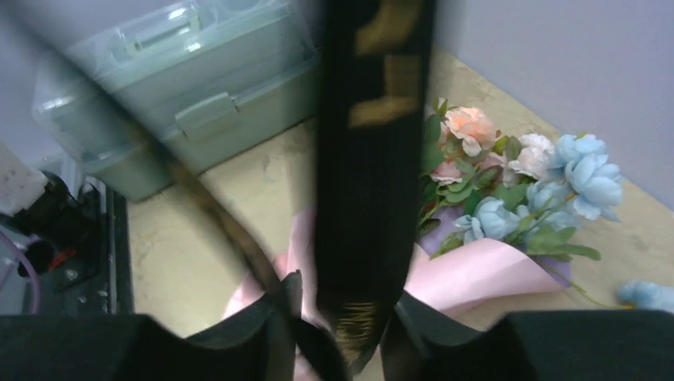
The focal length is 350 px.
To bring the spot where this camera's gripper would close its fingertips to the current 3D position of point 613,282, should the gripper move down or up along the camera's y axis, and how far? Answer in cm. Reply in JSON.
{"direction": "down", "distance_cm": 6.8}

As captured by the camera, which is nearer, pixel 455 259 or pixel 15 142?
pixel 455 259

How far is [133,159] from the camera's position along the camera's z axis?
0.543m

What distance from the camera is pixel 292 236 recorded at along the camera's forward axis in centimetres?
51.8

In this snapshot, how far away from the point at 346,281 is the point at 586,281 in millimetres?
445

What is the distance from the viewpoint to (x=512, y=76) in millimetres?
596

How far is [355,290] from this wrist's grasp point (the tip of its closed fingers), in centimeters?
6.5

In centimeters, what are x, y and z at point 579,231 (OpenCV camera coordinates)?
(30.8, 4.8, 44.6)

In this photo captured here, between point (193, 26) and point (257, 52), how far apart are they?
10.2 centimetres

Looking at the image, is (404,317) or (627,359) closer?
(627,359)

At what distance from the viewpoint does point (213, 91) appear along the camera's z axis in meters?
0.544

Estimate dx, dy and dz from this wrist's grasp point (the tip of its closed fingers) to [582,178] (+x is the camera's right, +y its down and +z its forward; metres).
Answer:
(0.242, -0.052, 0.195)

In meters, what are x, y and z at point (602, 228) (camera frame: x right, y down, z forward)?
(0.336, 0.045, 0.443)

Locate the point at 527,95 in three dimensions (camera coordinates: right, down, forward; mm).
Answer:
(313, -168, 582)

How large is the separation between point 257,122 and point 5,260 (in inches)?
19.47

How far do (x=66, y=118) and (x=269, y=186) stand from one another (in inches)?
11.88

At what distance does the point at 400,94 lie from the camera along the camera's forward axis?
0.062 metres

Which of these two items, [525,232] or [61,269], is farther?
[61,269]

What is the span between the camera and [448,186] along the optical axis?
1.485 ft

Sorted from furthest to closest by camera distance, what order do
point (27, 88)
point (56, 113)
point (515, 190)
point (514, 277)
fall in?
point (27, 88), point (56, 113), point (515, 190), point (514, 277)

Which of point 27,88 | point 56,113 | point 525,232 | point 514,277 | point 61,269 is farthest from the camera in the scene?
point 27,88

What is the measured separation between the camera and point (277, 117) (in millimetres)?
624

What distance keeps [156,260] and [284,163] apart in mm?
257

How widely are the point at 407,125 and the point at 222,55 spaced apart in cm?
52.7

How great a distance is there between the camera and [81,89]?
475 millimetres

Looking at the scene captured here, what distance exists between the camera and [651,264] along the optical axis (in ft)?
1.334

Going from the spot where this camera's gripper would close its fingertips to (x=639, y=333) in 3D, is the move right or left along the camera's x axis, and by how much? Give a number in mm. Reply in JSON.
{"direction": "right", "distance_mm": 31}
